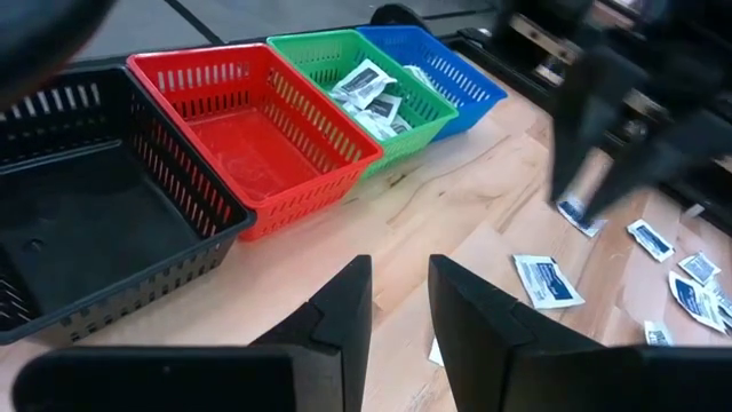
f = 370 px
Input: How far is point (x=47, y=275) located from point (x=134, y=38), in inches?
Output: 81.7in
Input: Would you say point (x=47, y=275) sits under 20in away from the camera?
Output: Yes.
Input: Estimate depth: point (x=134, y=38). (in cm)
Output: Roughly 179.9cm.
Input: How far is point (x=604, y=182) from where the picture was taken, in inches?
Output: Its depth is about 8.0in.
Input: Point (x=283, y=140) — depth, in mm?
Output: Around 321mm.
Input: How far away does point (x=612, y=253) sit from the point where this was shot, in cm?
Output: I'd estimate 37.5cm.
